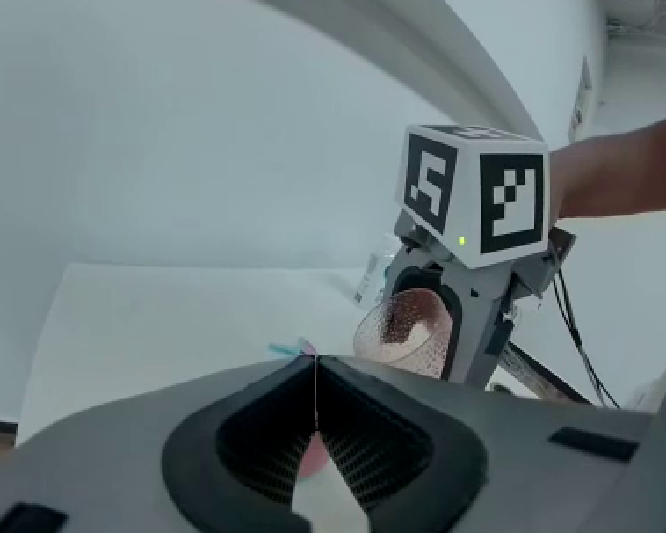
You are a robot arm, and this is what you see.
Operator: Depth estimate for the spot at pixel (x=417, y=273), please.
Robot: about 23 centimetres
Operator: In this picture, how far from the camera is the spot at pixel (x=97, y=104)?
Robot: about 30 centimetres
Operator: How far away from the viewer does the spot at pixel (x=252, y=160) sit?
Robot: about 51 centimetres
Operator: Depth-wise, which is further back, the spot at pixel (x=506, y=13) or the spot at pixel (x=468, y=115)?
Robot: the spot at pixel (x=468, y=115)
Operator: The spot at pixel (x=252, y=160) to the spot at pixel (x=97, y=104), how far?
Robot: about 32 centimetres
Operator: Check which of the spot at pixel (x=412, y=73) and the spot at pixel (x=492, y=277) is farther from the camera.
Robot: the spot at pixel (x=412, y=73)
